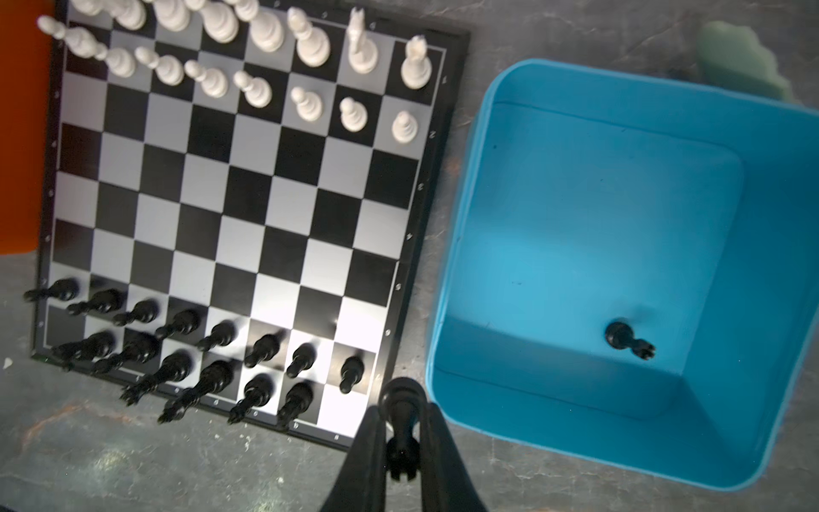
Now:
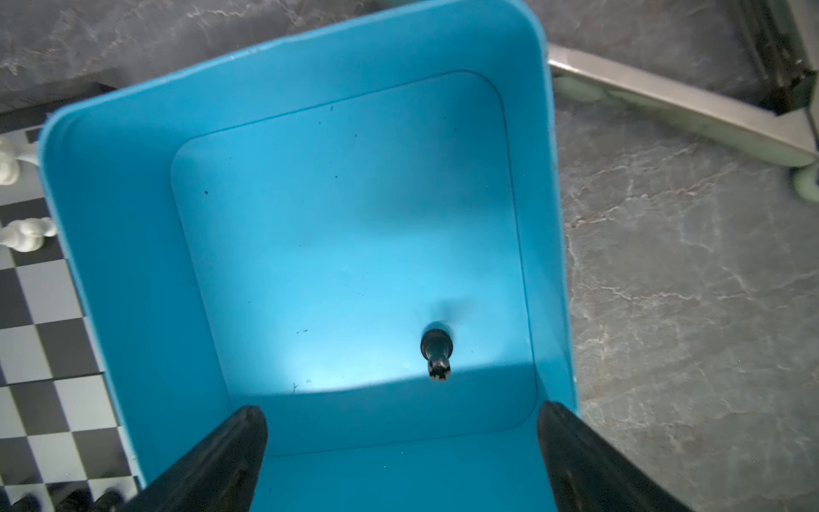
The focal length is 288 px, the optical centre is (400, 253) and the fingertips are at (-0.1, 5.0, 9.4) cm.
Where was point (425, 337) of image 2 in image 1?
[613, 326]
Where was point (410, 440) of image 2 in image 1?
[557, 399]
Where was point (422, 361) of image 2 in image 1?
[602, 341]
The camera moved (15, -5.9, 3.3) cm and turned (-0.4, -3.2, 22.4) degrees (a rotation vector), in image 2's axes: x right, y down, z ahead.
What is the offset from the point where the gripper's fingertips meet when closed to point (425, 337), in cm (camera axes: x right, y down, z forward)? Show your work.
Match in image 1: (613, 326)
Lens distortion: small
Corrected for the turn = (613, 326) rotated by (0.4, 3.2, -22.4) degrees = (651, 233)
Parallax in x = 651 − 425 = 226 px
Pixels from centre = 651 − 400 = 251 px
Depth = (focal length × move right − pixels from centre × move ahead) ÷ parallax = (288 × 15 − 251 × 3.3) ÷ 226 = (4320 − 828.3) ÷ 226 = 3491.7 ÷ 226 = 15.4 cm
Right of the camera ≈ 1.4 cm
Down from the camera ≈ 4.2 cm
From the fingertips = (right, down, depth) − fingertips = (1.4, 4.2, 15.4) − (-0.1, 5.0, 9.4) = (1.5, -0.8, 6.0) cm
Between the fingers? no
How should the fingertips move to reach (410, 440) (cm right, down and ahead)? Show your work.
Match in image 1: (557, 399)
Lens distortion: small
Corrected for the turn = (557, 399) rotated by (0.4, 3.2, -22.4) degrees = (623, 326)
Parallax in x = 623 − 410 = 213 px
Pixels from centre = 623 − 400 = 223 px
Depth = (focal length × move right − pixels from centre × move ahead) ÷ parallax = (288 × 15 − 223 × 3.3) ÷ 213 = (4320 − 735.9) ÷ 213 = 3584.1 ÷ 213 = 16.8 cm
Right of the camera ≈ 0.6 cm
Down from the camera ≈ 10.2 cm
From the fingertips = (right, down, depth) − fingertips = (0.6, 10.2, 16.8) − (-0.1, 5.0, 9.4) = (0.7, 5.2, 7.4) cm
Between the fingers? no
